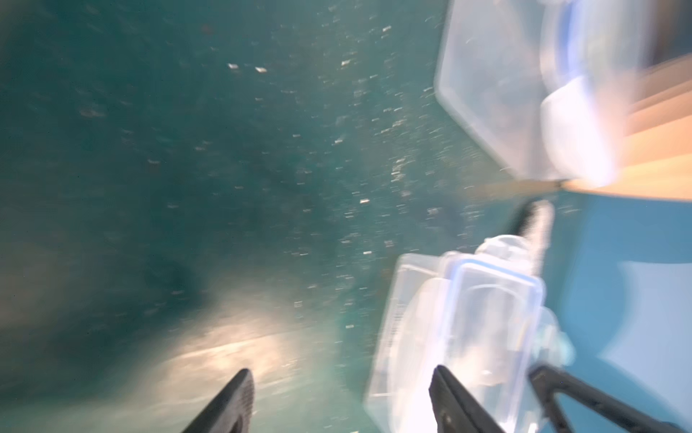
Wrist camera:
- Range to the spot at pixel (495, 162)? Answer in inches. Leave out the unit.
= 10.9
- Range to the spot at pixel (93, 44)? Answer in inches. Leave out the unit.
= 3.3
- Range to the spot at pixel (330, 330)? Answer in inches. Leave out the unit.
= 6.4
